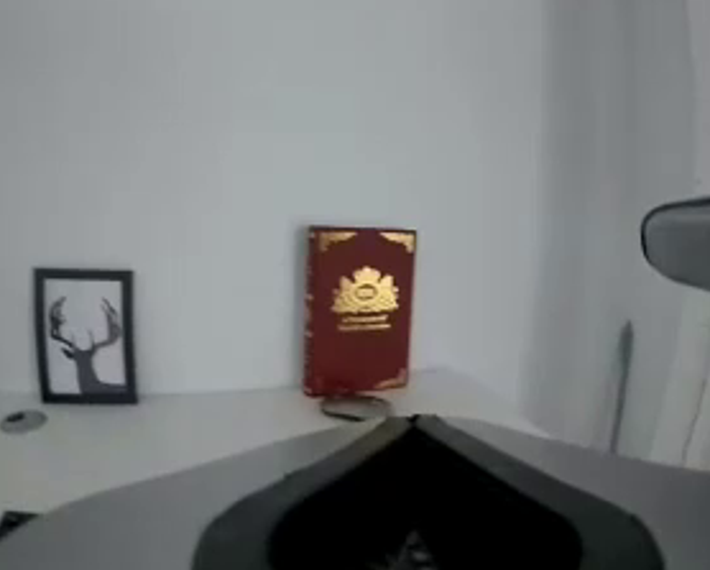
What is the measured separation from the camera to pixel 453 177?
671 millimetres

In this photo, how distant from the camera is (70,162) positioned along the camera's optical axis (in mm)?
488

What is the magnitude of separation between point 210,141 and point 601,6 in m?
0.989

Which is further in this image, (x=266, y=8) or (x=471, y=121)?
(x=471, y=121)

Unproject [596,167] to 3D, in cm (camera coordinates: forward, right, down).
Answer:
(77.9, 57.4, -26.8)

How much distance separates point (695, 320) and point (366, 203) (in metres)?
0.630

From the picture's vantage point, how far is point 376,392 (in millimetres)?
643

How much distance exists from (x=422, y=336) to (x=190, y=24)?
2.172 feet

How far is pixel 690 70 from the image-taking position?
0.606 metres

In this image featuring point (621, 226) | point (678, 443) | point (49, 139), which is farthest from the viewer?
point (621, 226)

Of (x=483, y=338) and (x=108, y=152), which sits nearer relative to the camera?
(x=108, y=152)

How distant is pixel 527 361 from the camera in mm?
816

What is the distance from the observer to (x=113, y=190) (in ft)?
1.696

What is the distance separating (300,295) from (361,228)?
150 millimetres

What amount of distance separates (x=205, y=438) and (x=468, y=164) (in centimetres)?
61.9

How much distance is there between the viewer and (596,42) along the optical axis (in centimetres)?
71.6

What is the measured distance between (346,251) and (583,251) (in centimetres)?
59.3

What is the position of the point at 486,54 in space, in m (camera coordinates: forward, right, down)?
(0.639, 0.254, -0.448)

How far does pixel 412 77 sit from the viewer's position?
608 millimetres

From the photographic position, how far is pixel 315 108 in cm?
57.5

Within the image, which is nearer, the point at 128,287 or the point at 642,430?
the point at 128,287

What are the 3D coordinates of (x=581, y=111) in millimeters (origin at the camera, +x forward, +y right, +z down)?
(735, 520, -391)

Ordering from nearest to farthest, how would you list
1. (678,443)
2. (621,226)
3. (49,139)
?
1. (49,139)
2. (678,443)
3. (621,226)
